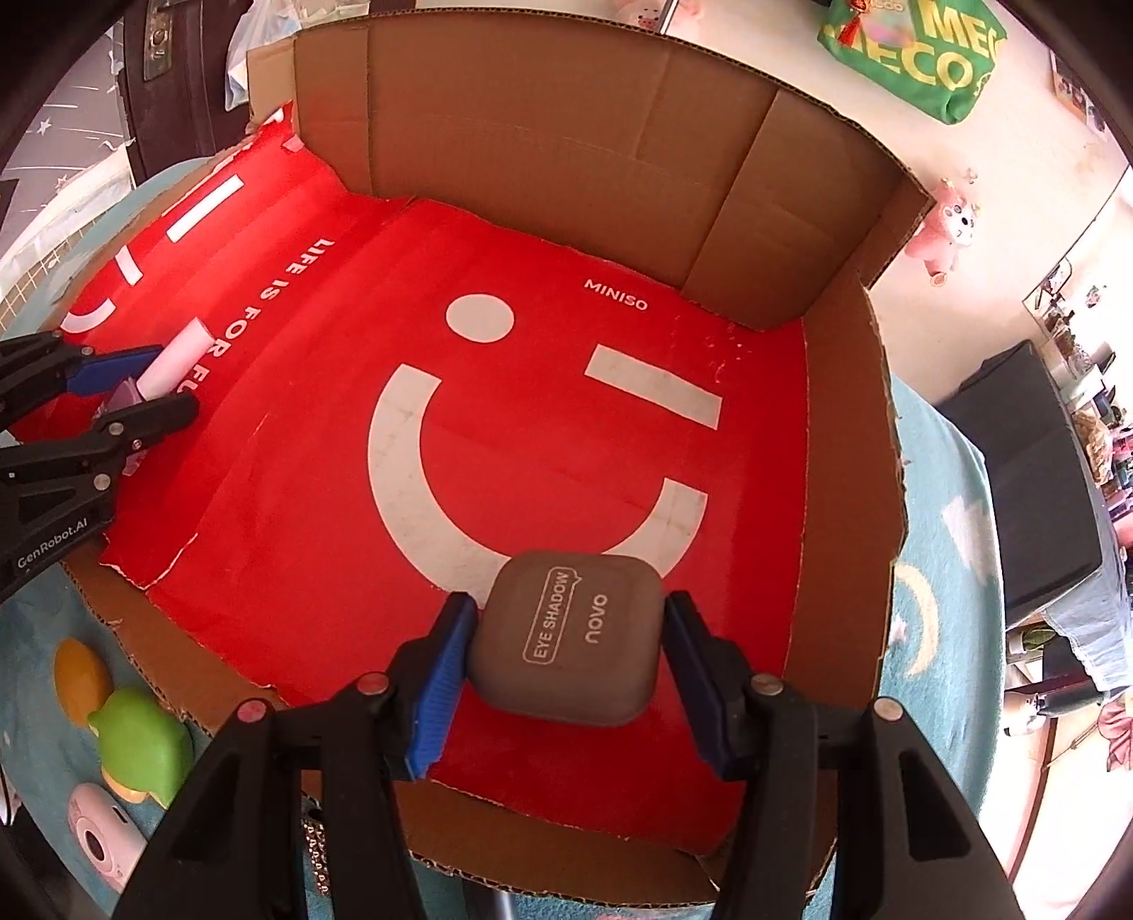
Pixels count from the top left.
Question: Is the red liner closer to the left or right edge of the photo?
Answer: left

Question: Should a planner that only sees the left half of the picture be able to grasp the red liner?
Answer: yes

